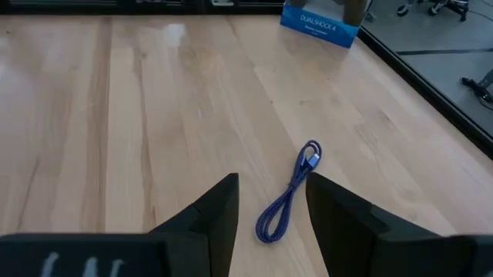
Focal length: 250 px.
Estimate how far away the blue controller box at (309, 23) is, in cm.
52.5
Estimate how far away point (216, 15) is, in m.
0.559
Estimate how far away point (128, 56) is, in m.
0.419
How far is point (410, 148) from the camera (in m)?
0.369
